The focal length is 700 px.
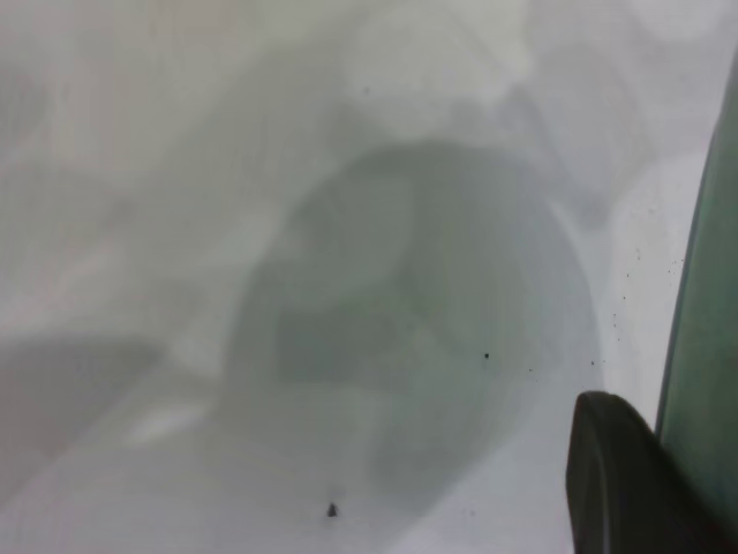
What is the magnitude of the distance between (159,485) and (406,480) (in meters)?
0.09

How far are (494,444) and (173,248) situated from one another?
147 mm

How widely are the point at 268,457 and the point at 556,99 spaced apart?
0.676ft

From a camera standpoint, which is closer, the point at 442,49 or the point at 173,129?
the point at 173,129

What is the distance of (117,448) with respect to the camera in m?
0.22

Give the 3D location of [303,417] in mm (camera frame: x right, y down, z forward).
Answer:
(-26, 46, 247)

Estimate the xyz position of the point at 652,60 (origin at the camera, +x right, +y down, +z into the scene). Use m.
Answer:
(0.140, -0.114, 0.363)

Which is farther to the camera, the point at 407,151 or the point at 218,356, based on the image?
the point at 407,151

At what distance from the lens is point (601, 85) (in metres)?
0.34

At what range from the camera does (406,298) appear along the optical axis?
27.4 centimetres

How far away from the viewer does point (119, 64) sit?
0.762 ft

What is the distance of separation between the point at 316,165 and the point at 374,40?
5.9 centimetres

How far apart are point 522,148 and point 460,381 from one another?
0.357 ft

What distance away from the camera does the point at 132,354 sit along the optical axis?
0.730 feet

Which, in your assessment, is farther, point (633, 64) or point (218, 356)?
point (633, 64)

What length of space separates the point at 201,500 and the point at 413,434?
82 mm

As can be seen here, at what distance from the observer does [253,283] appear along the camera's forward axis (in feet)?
0.80

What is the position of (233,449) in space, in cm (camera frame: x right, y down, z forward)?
(-4.7, 5.4, 23.4)

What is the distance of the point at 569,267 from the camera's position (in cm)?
31.8

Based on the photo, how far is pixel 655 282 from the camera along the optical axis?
344mm

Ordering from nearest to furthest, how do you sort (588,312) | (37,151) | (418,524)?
(37,151), (418,524), (588,312)

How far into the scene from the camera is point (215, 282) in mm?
238

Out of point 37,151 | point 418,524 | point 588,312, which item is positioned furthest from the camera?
point 588,312
